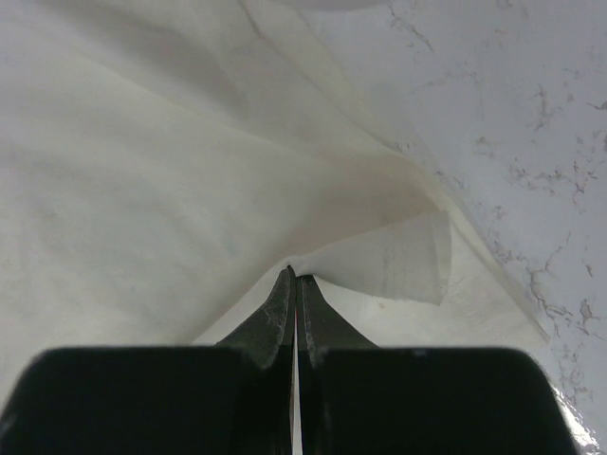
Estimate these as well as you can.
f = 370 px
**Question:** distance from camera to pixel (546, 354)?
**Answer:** ~19.1 cm

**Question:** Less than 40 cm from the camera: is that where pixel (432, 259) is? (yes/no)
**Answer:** yes

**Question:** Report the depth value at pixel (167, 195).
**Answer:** ~18.4 cm

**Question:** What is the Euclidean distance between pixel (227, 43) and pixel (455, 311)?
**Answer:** ~17.1 cm

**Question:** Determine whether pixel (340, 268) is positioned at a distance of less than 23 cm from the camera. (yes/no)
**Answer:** yes

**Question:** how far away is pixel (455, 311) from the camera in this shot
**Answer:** ~18.9 cm

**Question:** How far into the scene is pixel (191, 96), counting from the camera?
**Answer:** ~17.3 cm

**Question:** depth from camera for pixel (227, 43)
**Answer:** ~16.7 cm

